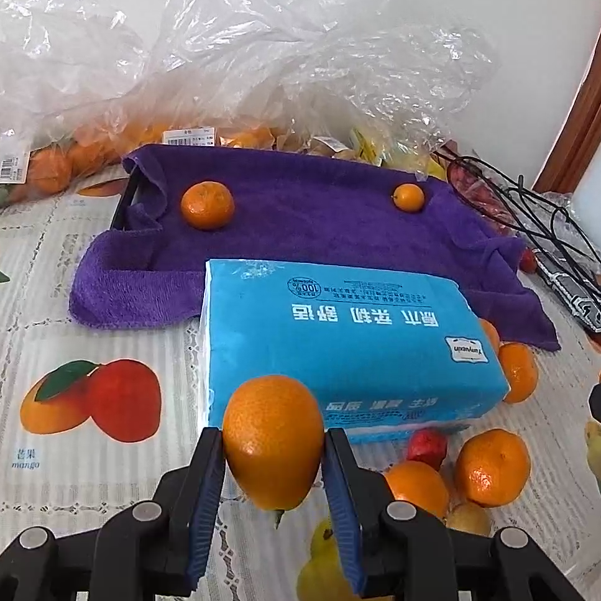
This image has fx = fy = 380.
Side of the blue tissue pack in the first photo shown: right.
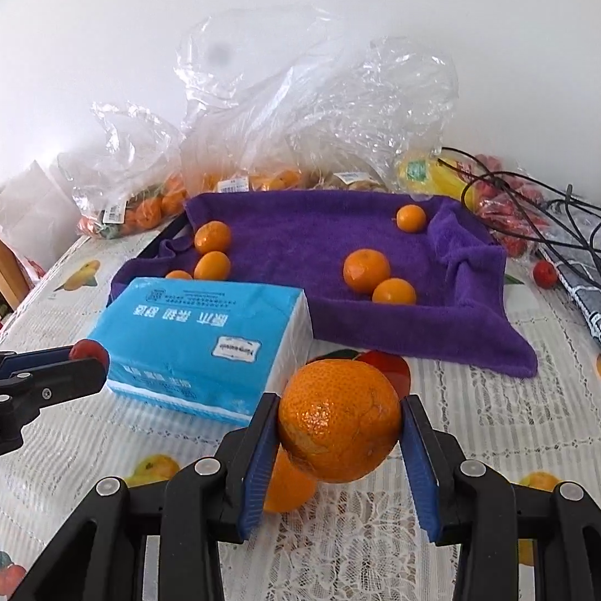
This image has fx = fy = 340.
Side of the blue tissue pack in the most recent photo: left.
